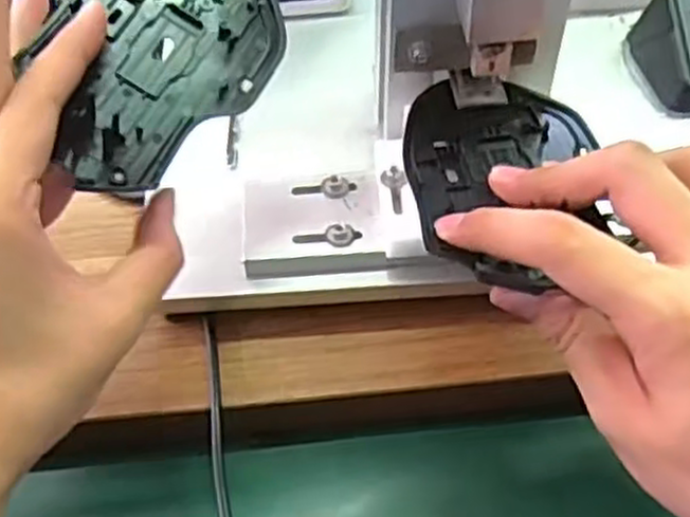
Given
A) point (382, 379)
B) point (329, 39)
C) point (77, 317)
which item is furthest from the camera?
point (329, 39)

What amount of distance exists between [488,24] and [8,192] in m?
0.171

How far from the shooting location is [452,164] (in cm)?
32.4

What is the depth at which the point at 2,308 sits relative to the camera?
0.768 feet

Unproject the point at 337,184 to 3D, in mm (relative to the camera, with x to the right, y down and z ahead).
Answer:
(-4, -33, 366)

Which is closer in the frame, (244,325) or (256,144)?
(244,325)

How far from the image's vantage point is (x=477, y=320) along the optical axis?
341 millimetres

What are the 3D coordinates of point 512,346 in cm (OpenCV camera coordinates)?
(6.6, 3.6, 32.9)

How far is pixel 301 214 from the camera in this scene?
357 millimetres

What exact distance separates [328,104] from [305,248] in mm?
117

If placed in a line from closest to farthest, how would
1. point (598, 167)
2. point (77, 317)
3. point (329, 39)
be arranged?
point (77, 317), point (598, 167), point (329, 39)

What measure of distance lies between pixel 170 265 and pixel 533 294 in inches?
4.96

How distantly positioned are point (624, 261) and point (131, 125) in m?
0.169

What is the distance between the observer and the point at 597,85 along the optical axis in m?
0.435

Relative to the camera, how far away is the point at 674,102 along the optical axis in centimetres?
40.7

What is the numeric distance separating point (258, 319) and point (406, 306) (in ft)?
0.219

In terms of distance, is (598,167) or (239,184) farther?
(239,184)

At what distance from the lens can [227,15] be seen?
304 mm

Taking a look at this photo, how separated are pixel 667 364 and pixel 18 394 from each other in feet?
0.646

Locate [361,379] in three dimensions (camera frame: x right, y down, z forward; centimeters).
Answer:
(0.7, 5.1, 34.0)

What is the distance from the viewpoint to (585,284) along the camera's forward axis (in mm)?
256

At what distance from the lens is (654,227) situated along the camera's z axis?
26.6 cm

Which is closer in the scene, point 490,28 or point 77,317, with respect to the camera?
point 77,317
